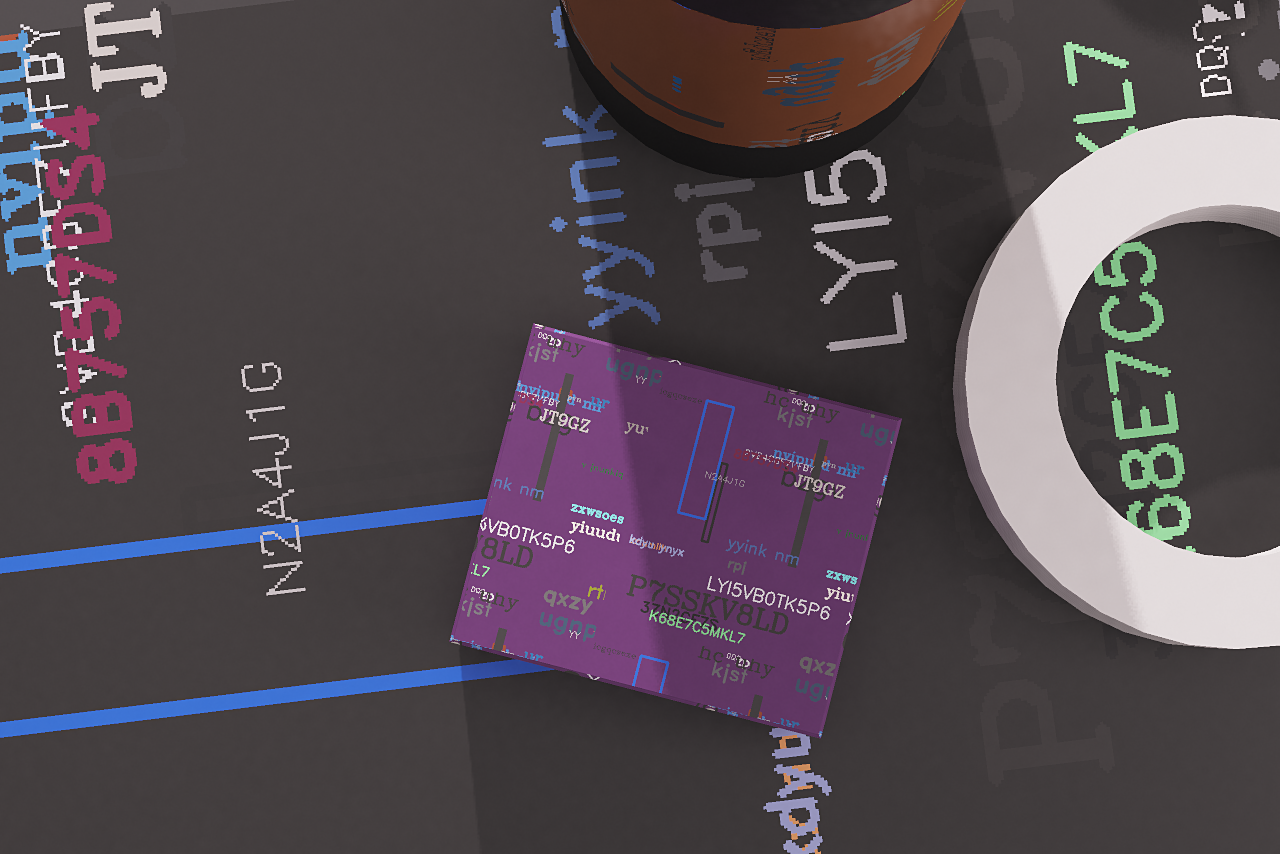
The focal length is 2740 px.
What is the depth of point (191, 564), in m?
0.609
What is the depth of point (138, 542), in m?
0.609
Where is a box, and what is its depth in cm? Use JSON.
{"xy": [676, 530], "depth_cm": 58.1}
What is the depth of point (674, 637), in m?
0.580
